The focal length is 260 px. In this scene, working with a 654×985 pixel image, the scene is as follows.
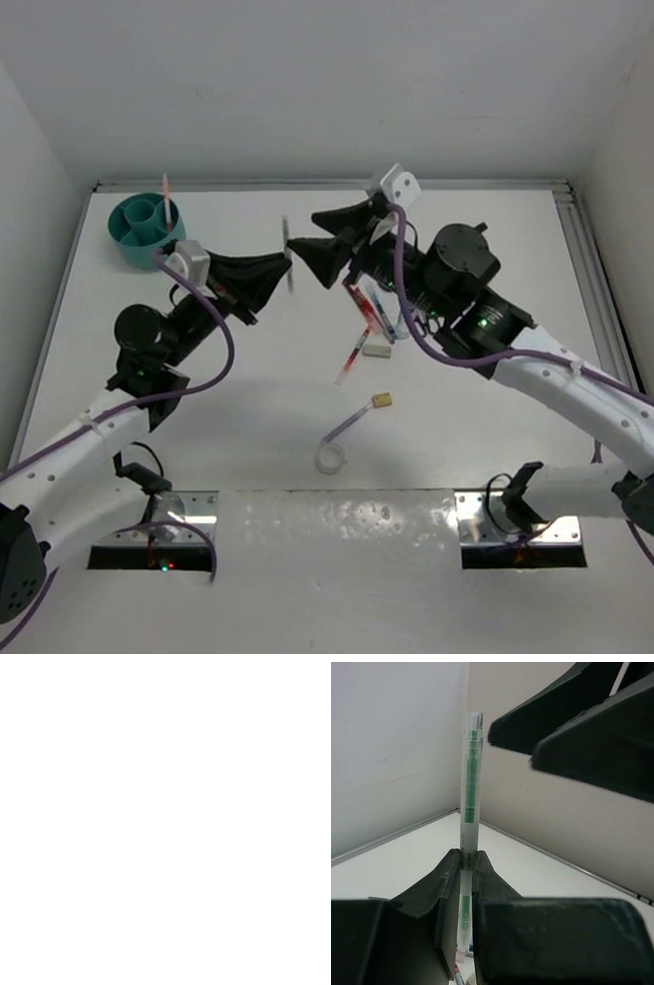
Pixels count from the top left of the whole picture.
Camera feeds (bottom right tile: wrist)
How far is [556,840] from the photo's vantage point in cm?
87.0

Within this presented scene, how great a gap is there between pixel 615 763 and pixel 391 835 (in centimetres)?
77.8

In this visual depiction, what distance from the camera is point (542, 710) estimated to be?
0.509 ft

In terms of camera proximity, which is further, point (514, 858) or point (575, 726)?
point (514, 858)

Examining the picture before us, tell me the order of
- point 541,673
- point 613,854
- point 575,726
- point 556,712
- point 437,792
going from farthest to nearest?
1. point 437,792
2. point 613,854
3. point 541,673
4. point 556,712
5. point 575,726

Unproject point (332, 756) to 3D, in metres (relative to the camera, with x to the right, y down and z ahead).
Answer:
(-0.370, -0.157, 0.584)

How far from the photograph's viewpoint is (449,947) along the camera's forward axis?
9.3 centimetres

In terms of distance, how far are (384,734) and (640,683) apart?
681 mm

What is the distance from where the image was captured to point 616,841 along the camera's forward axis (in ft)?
2.520

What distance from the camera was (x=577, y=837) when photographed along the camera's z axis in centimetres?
83.0

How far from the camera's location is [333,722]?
56.0 cm

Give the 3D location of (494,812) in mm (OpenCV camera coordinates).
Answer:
(7, -38, 976)

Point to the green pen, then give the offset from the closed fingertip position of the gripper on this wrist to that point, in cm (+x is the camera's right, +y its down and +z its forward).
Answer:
[471, 796], offset (0.5, -3.1, -2.2)

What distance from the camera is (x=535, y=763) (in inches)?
4.30

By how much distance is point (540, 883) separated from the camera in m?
0.690

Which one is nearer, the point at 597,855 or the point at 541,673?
the point at 541,673

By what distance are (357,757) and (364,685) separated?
0.544 ft

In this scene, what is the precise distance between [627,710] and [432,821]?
83.0 centimetres
